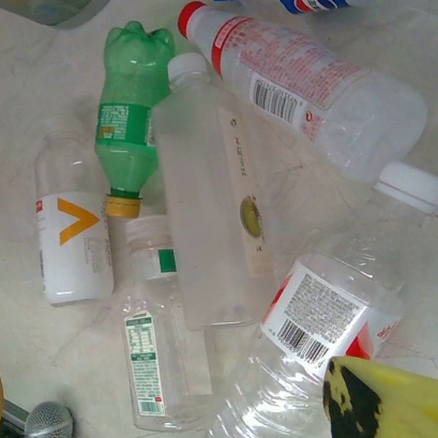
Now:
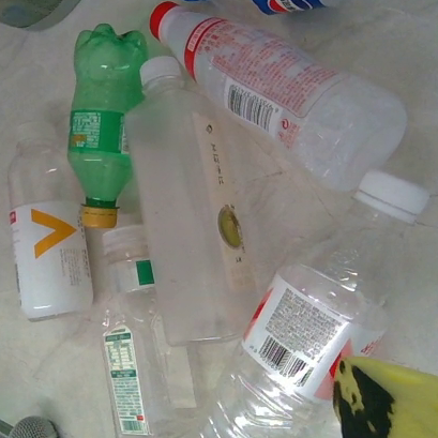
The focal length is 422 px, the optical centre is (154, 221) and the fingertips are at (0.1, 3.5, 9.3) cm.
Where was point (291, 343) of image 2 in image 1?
[309, 326]
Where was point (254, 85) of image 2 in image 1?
[279, 79]
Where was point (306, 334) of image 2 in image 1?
[324, 317]
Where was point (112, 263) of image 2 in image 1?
[135, 252]
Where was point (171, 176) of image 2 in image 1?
[196, 167]
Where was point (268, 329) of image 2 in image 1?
[287, 312]
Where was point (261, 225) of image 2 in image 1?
[281, 217]
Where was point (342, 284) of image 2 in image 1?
[360, 270]
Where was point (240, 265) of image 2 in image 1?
[260, 253]
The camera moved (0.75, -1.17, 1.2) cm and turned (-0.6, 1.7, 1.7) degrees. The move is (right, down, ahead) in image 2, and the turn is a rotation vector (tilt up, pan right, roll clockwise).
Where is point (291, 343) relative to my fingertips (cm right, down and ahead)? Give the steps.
Match in image 1: (309, 326)
Lens distortion: small
Corrected for the turn = (309, 326) rotated by (0.6, -1.7, -1.7) degrees = (298, 316)
Parallax in y = 316 - 343 = -27 px
Pixels from centre = 316 - 221 = 95 px
Depth = (focal length × move down - pixels from centre × move ahead) / parallax = (422 × (-1.17) - 95 × 1.2) / (-27) = (-493.74 - 114) / (-27) = -607.74 / (-27) = 22.5 cm
Right of the camera = (x - centre x) × depth / focal length = (291 - 154) × 22.5 / 422 = 7.3 cm
Down from the camera = (y - centre y) × depth / focal length = (343 - 221) × 22.5 / 422 = 6.5 cm
Offset = (right, down, depth) - fingertips = (7.3, 6.5, 22.5) - (0.1, 3.5, 9.3) = (7.2, 3.0, 13.2) cm
Would closing now pinch that exact spot? no
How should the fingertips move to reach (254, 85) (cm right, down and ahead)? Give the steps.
Match in image 1: (279, 79)
Lens distortion: small
Corrected for the turn = (279, 79) rotated by (0.6, -1.7, -1.7) degrees = (262, 72)
Parallax in y = 72 - 85 = -13 px
Pixels from centre = 72 - 221 = -149 px
Depth = (focal length × move down - pixels from centre × move ahead) / parallax = (422 × (-1.17) - (-149) × 1.2) / (-13) = (-493.74 - (-178.8)) / (-13) = -314.94 / (-13) = 24.2 cm
Right of the camera = (x - centre x) × depth / focal length = (254 - 154) × 24.2 / 422 = 5.7 cm
Down from the camera = (y - centre y) × depth / focal length = (85 - 221) × 24.2 / 422 = -7.8 cm
Offset = (right, down, depth) - fingertips = (5.7, -7.8, 24.2) - (0.1, 3.5, 9.3) = (5.6, -11.3, 14.9) cm
Would closing now pinch that exact spot? no
